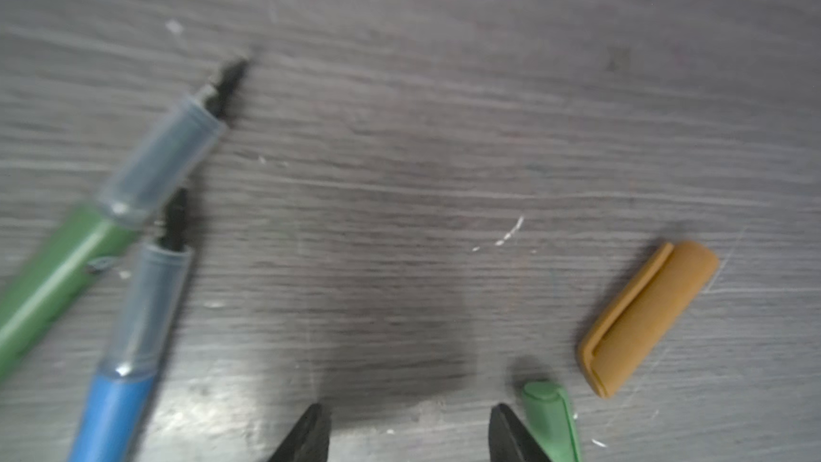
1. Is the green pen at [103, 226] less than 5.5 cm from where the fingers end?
No
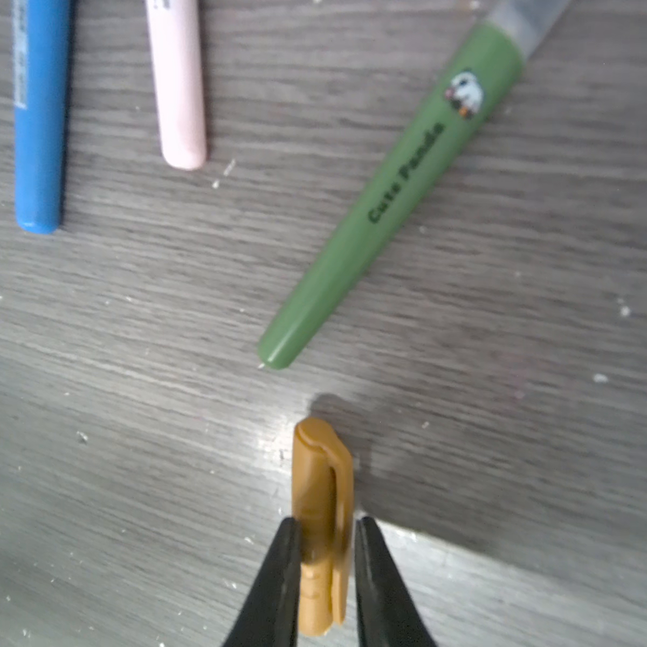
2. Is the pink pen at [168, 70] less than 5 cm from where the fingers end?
No
